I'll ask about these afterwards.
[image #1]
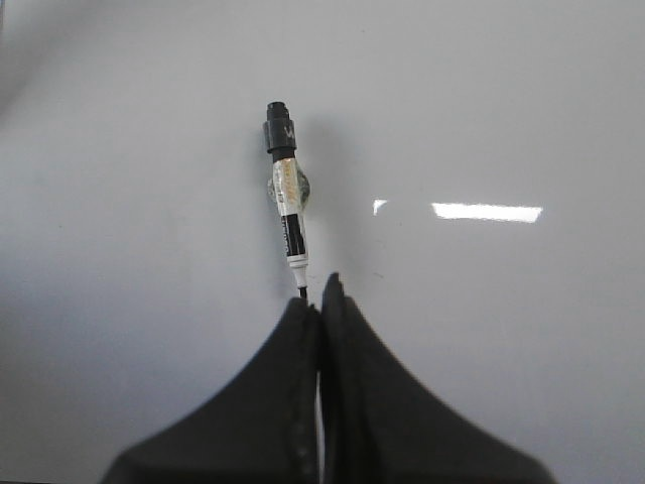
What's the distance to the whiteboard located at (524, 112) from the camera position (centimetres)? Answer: It's roughly 36.4 cm from the lens.
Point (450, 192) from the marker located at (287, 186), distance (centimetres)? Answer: Roughly 12.0 cm in a straight line.
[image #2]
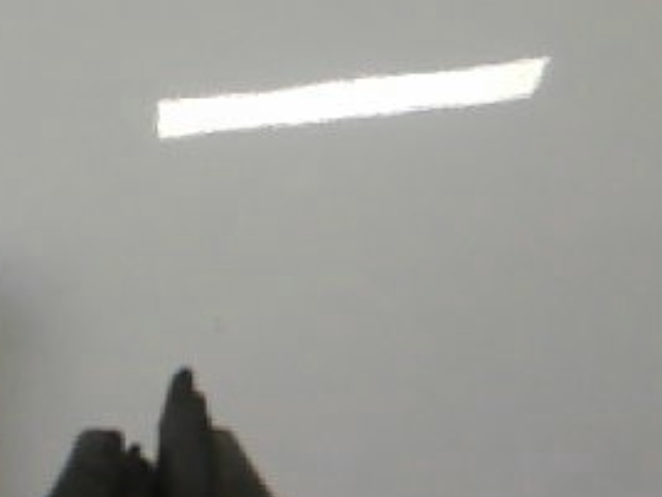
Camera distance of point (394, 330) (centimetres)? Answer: About 39.9 cm.
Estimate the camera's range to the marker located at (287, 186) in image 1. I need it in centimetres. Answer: About 33.7 cm from the camera.
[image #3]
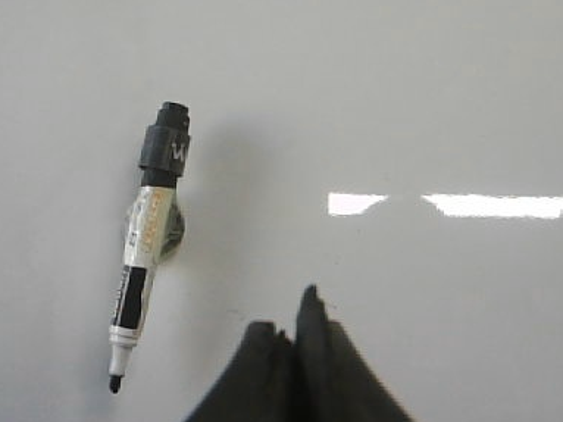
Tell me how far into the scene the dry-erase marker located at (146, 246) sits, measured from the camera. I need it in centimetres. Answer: It's roughly 34.1 cm from the lens.
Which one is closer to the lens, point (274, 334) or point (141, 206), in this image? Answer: Point (274, 334) is closer.
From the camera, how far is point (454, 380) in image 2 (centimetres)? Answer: 40.2 cm or so.
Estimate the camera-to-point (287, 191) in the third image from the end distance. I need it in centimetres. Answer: 33.7 cm from the camera.
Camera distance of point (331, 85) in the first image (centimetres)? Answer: Maybe 37.0 cm.
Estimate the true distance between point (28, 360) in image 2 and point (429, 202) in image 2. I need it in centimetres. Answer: 13.9 cm or so.
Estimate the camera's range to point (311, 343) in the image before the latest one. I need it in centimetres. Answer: 39.4 cm or so.
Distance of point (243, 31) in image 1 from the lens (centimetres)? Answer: 37.6 cm or so.
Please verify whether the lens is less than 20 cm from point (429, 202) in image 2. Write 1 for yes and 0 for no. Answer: 0
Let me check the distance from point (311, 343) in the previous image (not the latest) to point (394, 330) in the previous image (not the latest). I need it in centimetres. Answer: I get 2.8 cm.
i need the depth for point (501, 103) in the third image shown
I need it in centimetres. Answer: Estimated at 37.0 cm.
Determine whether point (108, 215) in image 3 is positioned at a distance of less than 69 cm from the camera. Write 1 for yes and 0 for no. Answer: 1
